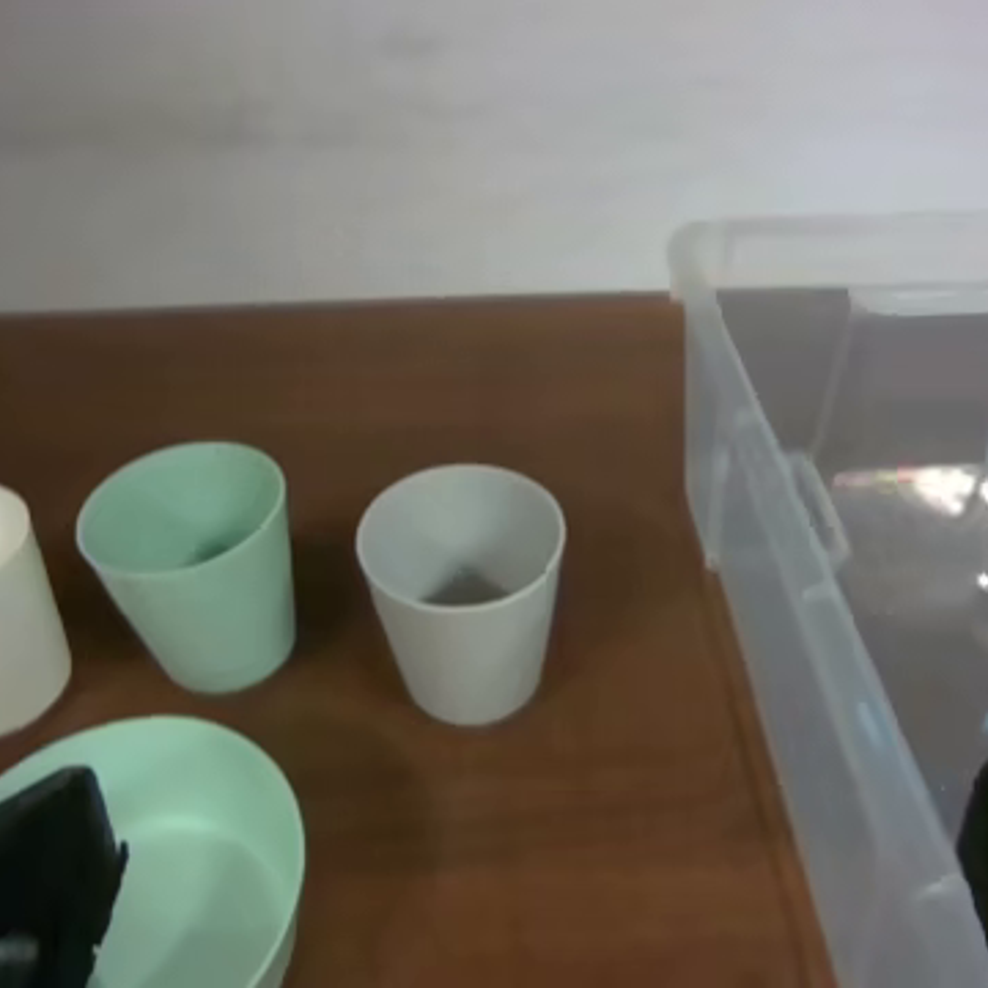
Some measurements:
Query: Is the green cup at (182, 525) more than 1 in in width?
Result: Yes
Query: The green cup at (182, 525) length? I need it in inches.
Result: Somewhere around 4.0 in.
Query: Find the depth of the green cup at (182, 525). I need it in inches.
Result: 15.1 in or so.
